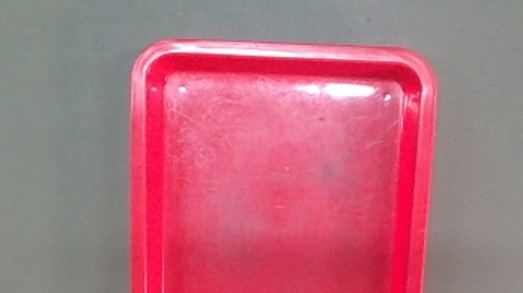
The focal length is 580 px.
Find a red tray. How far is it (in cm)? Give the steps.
Location: (283, 155)
Opposite edges: (132, 220), (426, 230)
Apparent size = sqrt((426 - 132)^2 + (230 - 220)^2) = 294 px
Physical size ≈ 26.4 cm
Distance = focal length * physical size / apparent size = 580 * 26.4 / 294 = 52.1 cm
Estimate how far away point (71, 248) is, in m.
0.555
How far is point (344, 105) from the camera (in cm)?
53.0
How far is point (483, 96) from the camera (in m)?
0.528
